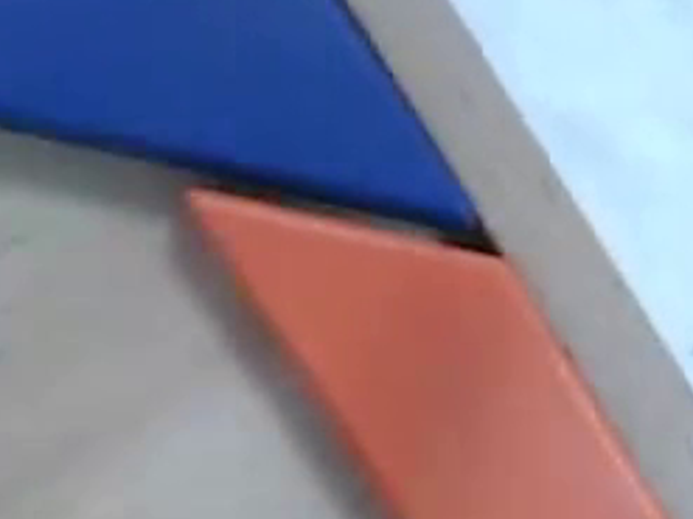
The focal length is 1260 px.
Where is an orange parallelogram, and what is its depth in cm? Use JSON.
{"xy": [450, 413], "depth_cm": 12.9}
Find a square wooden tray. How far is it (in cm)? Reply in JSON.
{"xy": [632, 441], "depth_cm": 13.3}
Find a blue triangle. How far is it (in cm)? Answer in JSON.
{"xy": [183, 35], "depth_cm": 12.5}
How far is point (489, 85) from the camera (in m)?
0.128
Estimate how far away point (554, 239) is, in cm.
13.0
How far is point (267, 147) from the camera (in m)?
0.126
